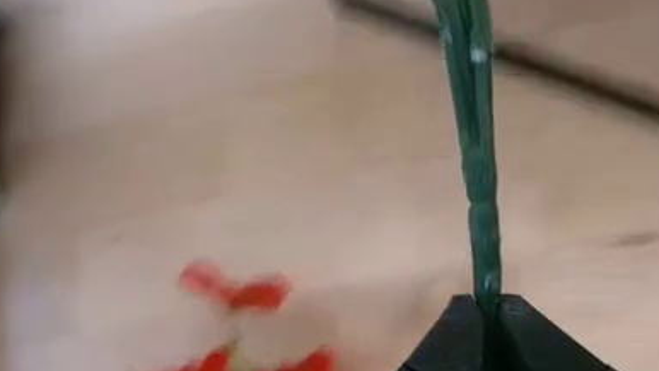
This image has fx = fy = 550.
Tell me the distance from the viewpoint to pixel x=134, y=2. Give it in cm. Just the number. 29.6
What depth would a depth sensor at the camera report for pixel x=639, y=113 (cm)? Just the number. 23.1
How far is pixel x=337, y=269 from where the picture was taken (cm)? Just the number. 23.0
Estimate the camera's range to pixel x=40, y=276. Give it in cm. Just the number. 25.2
